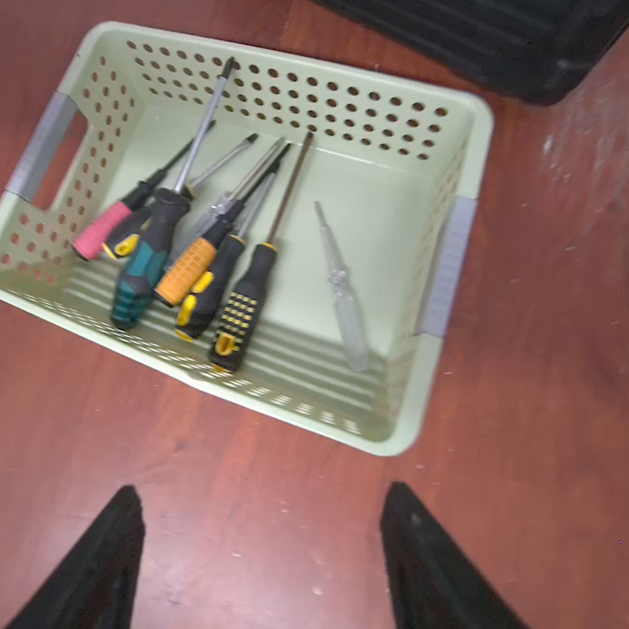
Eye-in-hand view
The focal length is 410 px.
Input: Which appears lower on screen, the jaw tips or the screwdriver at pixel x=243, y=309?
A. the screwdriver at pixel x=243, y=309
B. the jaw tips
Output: B.
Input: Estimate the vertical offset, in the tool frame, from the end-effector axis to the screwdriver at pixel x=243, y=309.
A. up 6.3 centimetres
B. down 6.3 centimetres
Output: B.
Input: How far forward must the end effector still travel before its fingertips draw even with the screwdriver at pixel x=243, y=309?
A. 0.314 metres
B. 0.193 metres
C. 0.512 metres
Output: B.
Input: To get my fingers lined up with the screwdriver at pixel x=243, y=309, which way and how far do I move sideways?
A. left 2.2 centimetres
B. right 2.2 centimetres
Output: A.
